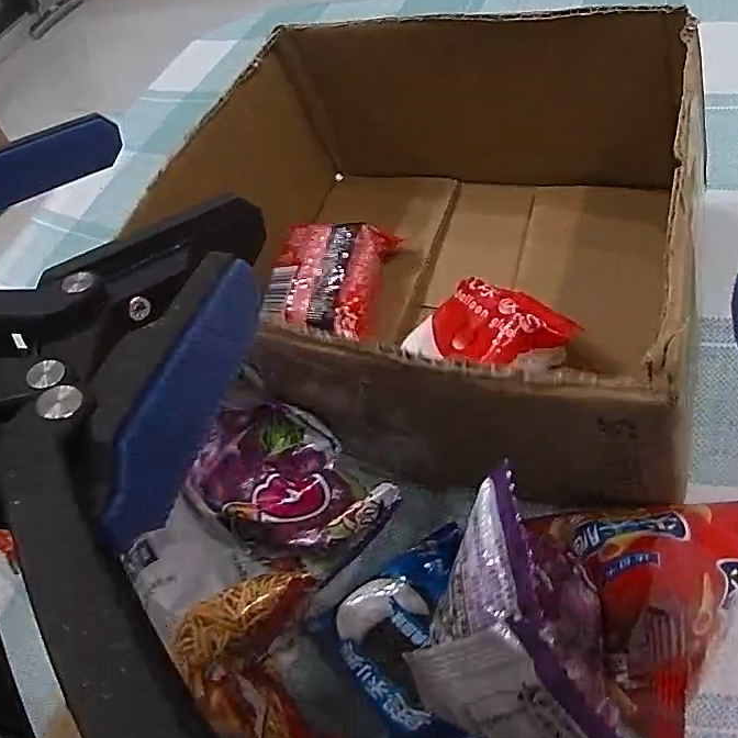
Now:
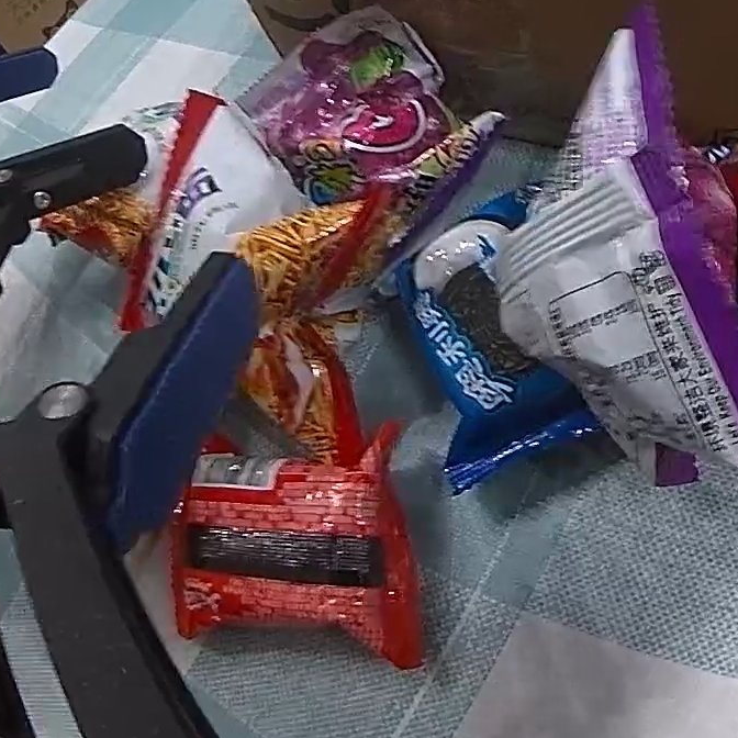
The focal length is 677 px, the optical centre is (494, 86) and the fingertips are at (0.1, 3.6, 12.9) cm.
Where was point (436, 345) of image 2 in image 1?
[363, 682]
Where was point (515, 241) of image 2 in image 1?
[427, 657]
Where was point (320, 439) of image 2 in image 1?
out of view
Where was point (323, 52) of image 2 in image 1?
[231, 417]
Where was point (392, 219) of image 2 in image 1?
[312, 576]
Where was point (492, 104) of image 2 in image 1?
[389, 465]
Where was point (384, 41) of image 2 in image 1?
[285, 418]
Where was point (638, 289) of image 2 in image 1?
[527, 702]
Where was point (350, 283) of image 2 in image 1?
[284, 633]
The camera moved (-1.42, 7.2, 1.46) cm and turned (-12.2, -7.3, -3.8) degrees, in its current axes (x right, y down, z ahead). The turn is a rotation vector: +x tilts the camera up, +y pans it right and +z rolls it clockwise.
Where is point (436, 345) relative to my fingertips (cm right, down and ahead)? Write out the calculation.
Same point in image 1: (363, 682)
Lens distortion: too large to triangulate
Depth by eye ≈ 15.4 cm
Right of the camera ≈ -1.4 cm
Down from the camera ≈ 6.2 cm
Offset = (right, down, depth) - fingertips = (-1.4, 6.2, 15.4) - (0.1, 3.6, 12.9) = (-1.5, 2.6, 2.5) cm
Between the fingers? no
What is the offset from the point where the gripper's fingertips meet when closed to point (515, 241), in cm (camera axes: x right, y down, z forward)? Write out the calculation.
Same point in image 1: (427, 657)
Lens distortion: too large to triangulate
Depth by eye ≈ 12.1 cm
Right of the camera = (x - centre x) * depth / focal length = (515 - 494) * 12.1 / 677 = 0.4 cm
Down from the camera = (y - centre y) * depth / focal length = (241 - 86) * 12.1 / 677 = 2.8 cm
Offset = (right, down, depth) - fingertips = (0.4, 2.8, 12.1) - (0.1, 3.6, 12.9) = (0.3, -0.8, -0.8) cm
Between the fingers? maybe
